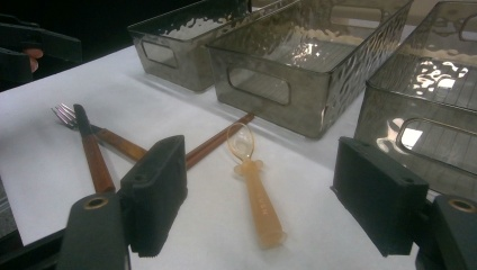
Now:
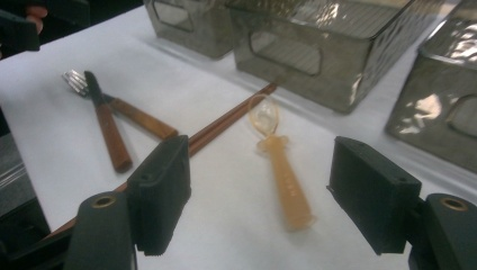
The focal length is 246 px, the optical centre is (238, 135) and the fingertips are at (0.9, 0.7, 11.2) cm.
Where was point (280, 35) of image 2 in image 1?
[255, 71]
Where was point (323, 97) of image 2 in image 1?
[295, 125]
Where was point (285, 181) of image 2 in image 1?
[258, 201]
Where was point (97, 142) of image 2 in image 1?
[81, 170]
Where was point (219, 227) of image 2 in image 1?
[197, 248]
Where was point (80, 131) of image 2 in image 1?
[65, 161]
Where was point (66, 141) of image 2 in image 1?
[51, 170]
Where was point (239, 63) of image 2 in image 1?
[219, 96]
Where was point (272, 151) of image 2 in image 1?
[248, 174]
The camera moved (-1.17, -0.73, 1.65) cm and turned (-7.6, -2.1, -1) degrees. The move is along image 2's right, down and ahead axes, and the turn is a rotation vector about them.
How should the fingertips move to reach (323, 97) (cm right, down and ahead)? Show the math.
Same point in image 1: (295, 125)
Lens distortion: small
Without the rotation = (295, 125) rotated by (7.6, 2.1, 1) degrees = (306, 93)
Shift in x = 306 − 323 = -17 px
Pixels from centre = 306 − 238 = 68 px
Depth = (focal length × move right − pixels from centre × move ahead) ÷ shift = (246 × (-1.17) − 68 × 1.65) ÷ (-17) = (-287.82 − 112.2) ÷ (-17) = -400.02 ÷ (-17) = 23.5 cm
Right of the camera = (x − centre x) × depth ÷ focal length = (323 − 238) × 23.5 ÷ 246 = 8.1 cm
Down from the camera = (y − centre y) × depth ÷ focal length = (97 − 135) × 23.5 ÷ 246 = -3.6 cm
Offset = (right, down, depth) − fingertips = (8.1, -3.6, 23.5) − (0.9, 0.7, 11.2) = (7.2, -4.3, 12.3) cm
If I closed now, would that point be between the fingertips? no
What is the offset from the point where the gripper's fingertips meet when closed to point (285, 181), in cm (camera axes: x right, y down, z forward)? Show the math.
Same point in image 1: (258, 201)
Lens distortion: small
Without the rotation = (258, 201) rotated by (7.6, 2.1, 1) degrees = (266, 168)
Shift in x = 266 − 285 = -19 px
Pixels from centre = 266 − 238 = 28 px
Depth = (focal length × move right − pixels from centre × move ahead) ÷ shift = (246 × (-1.17) − 28 × 1.65) ÷ (-19) = (-287.82 − 46.2) ÷ (-19) = -334.02 ÷ (-19) = 17.6 cm
Right of the camera = (x − centre x) × depth ÷ focal length = (285 − 238) × 17.6 ÷ 246 = 3.4 cm
Down from the camera = (y − centre y) × depth ÷ focal length = (181 − 135) × 17.6 ÷ 246 = 3.3 cm
Offset = (right, down, depth) − fingertips = (3.4, 3.3, 17.6) − (0.9, 0.7, 11.2) = (2.5, 2.6, 6.4) cm
If I closed now, would that point be between the fingertips? no
